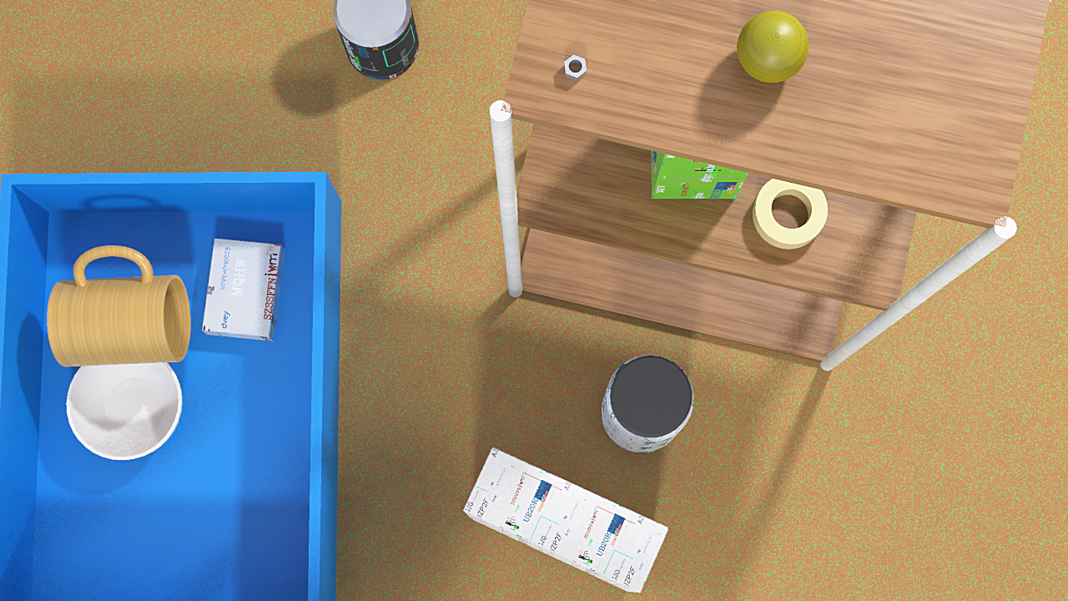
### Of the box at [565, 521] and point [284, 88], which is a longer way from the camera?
point [284, 88]

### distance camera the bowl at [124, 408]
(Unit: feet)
5.2 ft

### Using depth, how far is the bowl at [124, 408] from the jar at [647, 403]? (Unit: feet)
1.7 ft

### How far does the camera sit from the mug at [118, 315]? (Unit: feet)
4.8 ft

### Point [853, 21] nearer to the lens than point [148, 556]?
yep

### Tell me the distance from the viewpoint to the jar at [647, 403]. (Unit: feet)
4.7 ft

